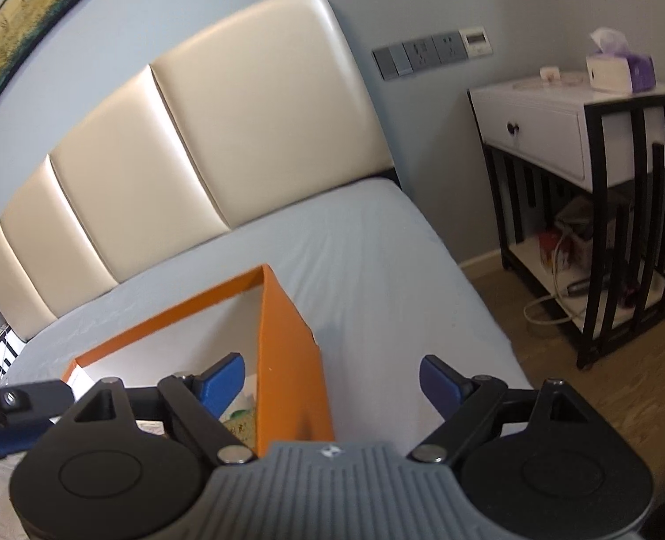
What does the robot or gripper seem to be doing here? The gripper is held open near an open box by a bed, perhaps to put something in or take something out, but the exact task isn't clear.
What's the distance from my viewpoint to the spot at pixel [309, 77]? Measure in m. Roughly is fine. 0.68 meters
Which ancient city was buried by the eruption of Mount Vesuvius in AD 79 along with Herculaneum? Pompeii
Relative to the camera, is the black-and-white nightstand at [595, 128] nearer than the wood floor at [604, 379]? Yes
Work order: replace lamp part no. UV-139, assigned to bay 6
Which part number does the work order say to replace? UV-139
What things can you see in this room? I can see a bed with a padded cream headboard, an orange-edged open box, a nightstand, a tissue box, wall sockets and switches, a white cable, and part of a gripper.
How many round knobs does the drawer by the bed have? The drawer has one round knob.
